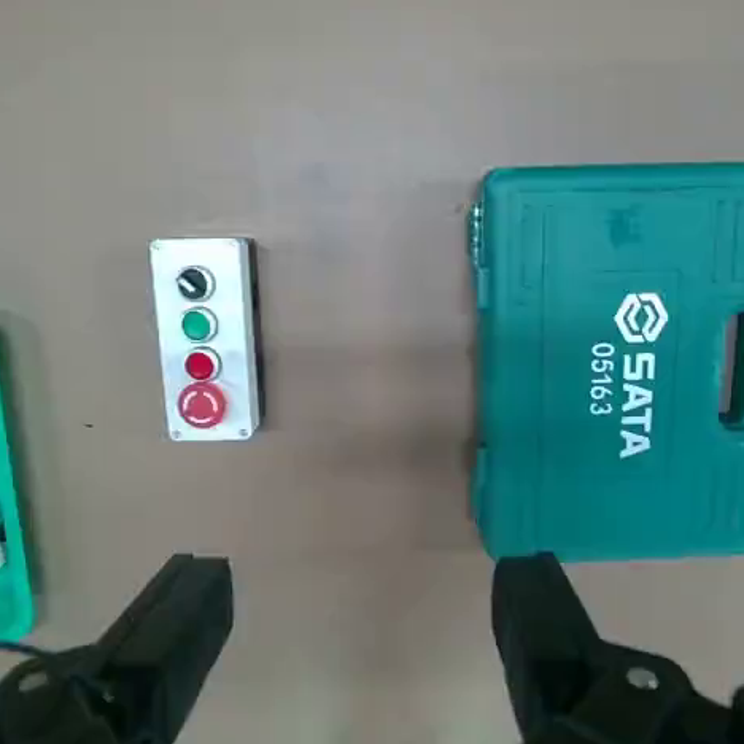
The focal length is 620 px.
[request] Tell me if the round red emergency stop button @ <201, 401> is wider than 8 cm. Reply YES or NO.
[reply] NO
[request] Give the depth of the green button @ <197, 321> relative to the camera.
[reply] About 49.8 cm
